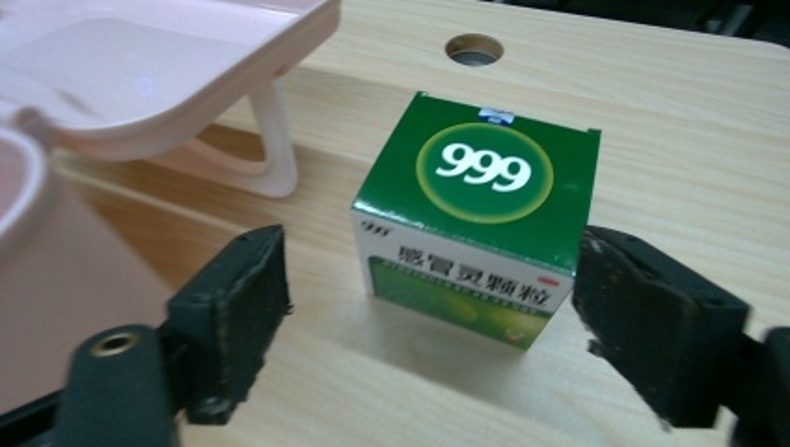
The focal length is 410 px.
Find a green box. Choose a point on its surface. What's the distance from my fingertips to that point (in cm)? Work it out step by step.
Where the fingertips would meet: at (426, 246), depth ≈ 11.2 cm
Green box: at (474, 224), depth ≈ 14.8 cm
Forward = object depth − fingertip depth = 14.8 − 11.2 = 3.6 cm
Right of the fingertips ≈ 2.0 cm
Down from the fingertips ≈ -0.6 cm
Straight-line distance = √(forward² + right² + down²) = √(3.6² + 2.0² + (-0.6)²) = 4.2 cm
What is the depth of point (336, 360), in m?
0.197
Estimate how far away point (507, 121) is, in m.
0.179
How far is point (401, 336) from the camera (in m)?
0.203
